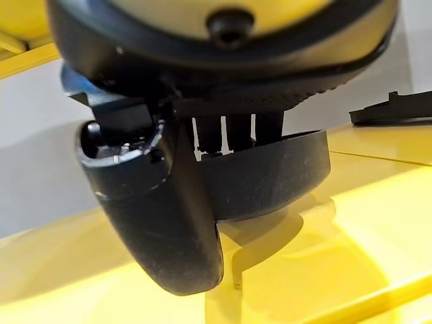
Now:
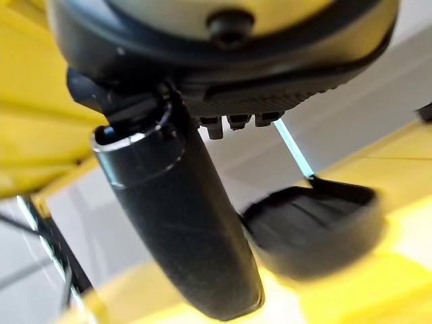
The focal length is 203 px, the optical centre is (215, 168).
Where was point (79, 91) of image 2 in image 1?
on the gripper
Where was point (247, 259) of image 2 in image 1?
on the gripper
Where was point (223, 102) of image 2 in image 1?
on the gripper
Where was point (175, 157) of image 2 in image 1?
on the gripper
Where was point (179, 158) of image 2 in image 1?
on the gripper
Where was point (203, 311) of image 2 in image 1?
on the gripper
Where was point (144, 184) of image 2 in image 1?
on the gripper
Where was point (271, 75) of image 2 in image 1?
on the gripper
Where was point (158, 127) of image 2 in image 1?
moved
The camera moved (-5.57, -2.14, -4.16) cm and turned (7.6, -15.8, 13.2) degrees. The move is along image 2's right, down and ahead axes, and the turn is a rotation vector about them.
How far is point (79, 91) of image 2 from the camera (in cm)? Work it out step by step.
Same point in image 1: it moves with the camera, so can't triangulate
Depth ≈ 5.6 cm
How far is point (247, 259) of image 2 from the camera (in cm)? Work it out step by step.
Same point in image 1: it moves with the camera, so can't triangulate
Depth ≈ 9.0 cm
